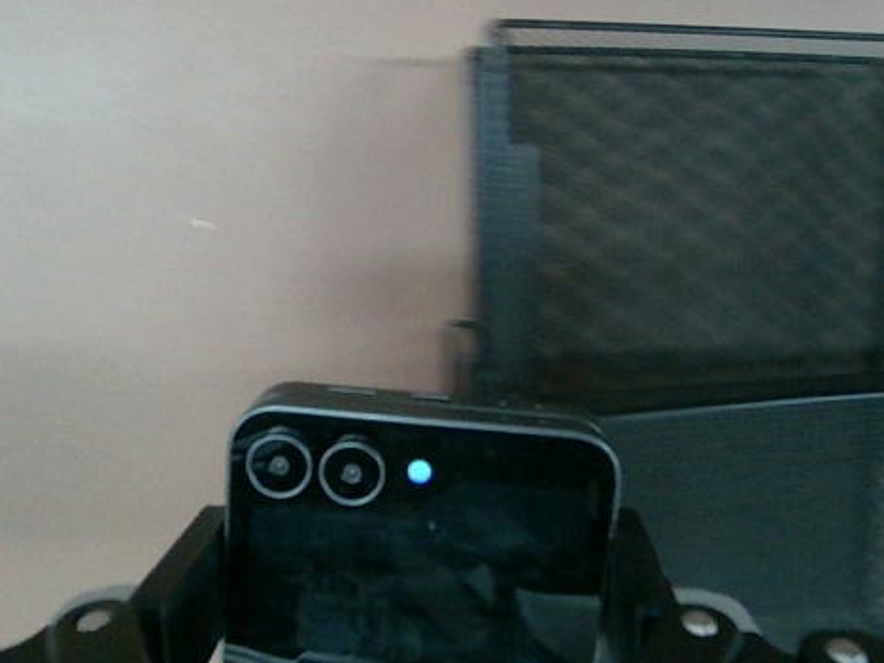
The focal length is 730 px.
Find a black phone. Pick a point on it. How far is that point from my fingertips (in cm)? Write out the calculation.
Where the fingertips would meet: pixel (425, 537), depth ~ 16.4 cm
Black phone: pixel (420, 537), depth ~ 13.4 cm
Forward = object depth - fingertip depth = 13.4 - 16.4 = -3.0 cm
Right of the fingertips ~ 0.1 cm
Down from the fingertips ~ -1.1 cm
Total distance = sqrt(forward**2 + right**2 + down**2) = sqrt((-3.0)**2 + 0.1**2 + (-1.1)**2) = 3.2 cm
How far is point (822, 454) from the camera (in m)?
0.411
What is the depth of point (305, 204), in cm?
35.3
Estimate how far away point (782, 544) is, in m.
0.412
